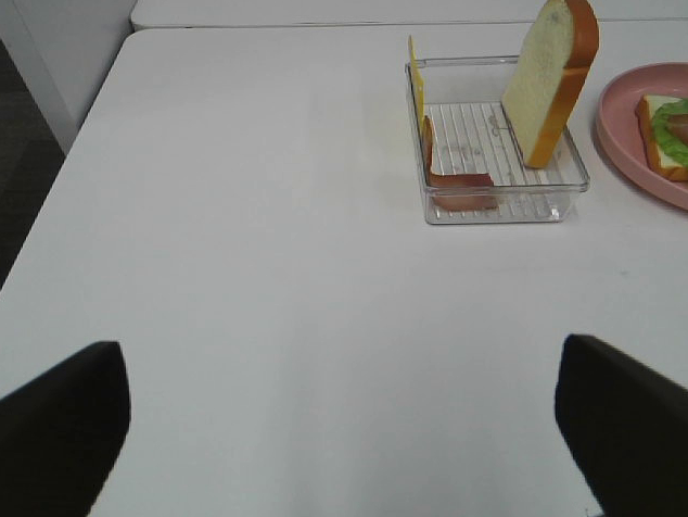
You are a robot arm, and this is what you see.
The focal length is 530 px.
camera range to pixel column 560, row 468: 342 millimetres
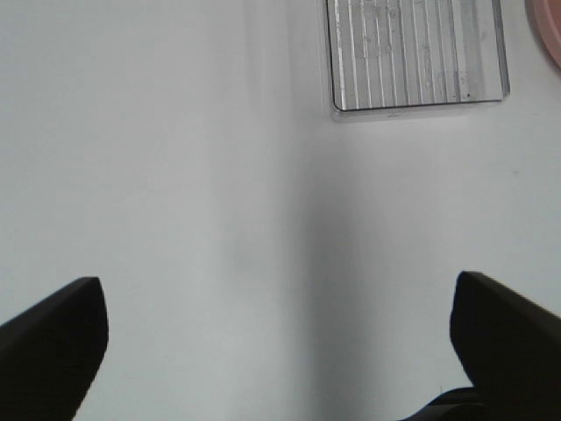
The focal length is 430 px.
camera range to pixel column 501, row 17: 374 millimetres
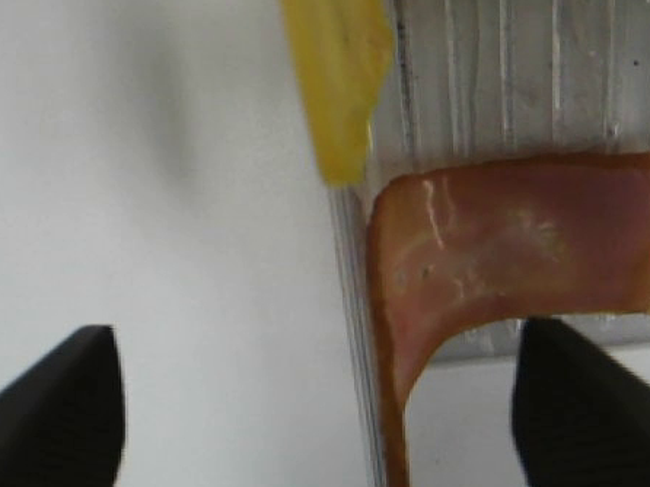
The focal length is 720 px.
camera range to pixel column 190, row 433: 203 millimetres
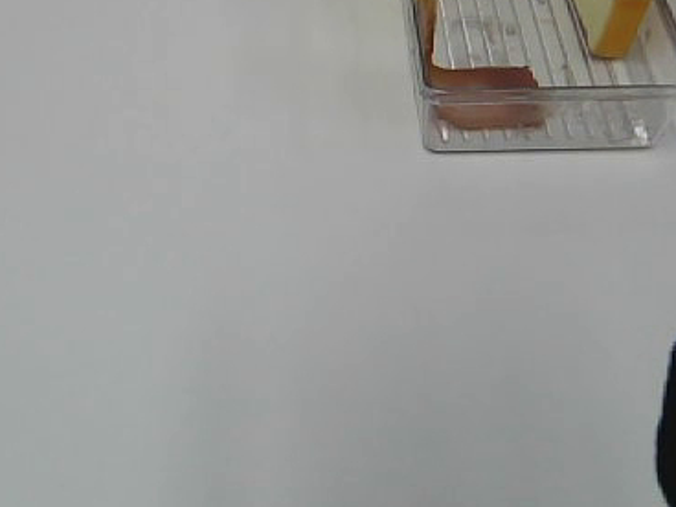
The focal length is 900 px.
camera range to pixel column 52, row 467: 365 millimetres
